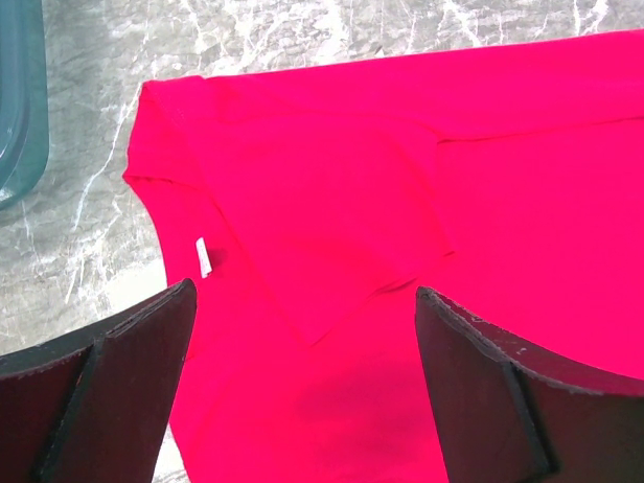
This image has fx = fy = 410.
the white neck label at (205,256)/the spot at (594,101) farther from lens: spot at (594,101)
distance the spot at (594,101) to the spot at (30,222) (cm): 49.2
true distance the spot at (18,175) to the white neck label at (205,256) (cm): 13.8
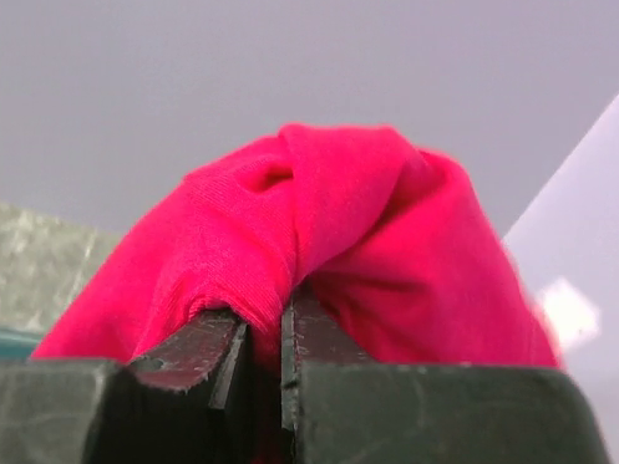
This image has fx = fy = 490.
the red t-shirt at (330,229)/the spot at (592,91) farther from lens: spot at (592,91)
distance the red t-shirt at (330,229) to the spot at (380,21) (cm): 47.3
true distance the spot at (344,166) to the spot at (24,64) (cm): 65.0
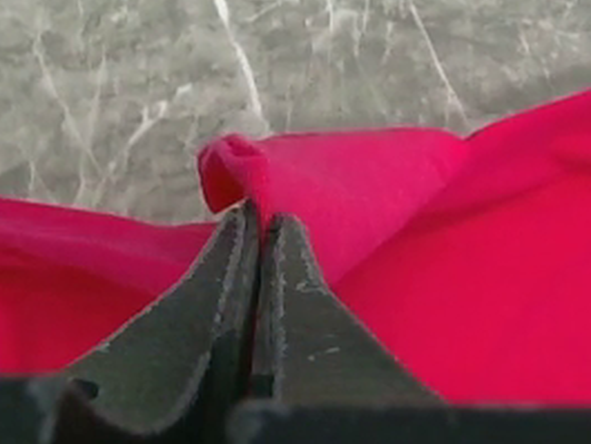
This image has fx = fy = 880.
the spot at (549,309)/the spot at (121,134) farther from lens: spot at (549,309)
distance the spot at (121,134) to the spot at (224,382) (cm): 30.2
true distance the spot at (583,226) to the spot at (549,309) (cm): 5.1
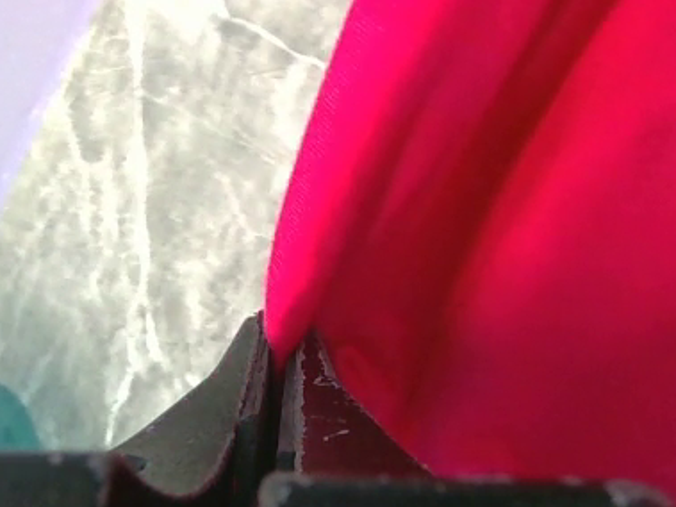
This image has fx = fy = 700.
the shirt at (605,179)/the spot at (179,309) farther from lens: spot at (179,309)
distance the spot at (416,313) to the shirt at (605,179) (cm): 5.5
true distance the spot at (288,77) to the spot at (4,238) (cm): 22.3
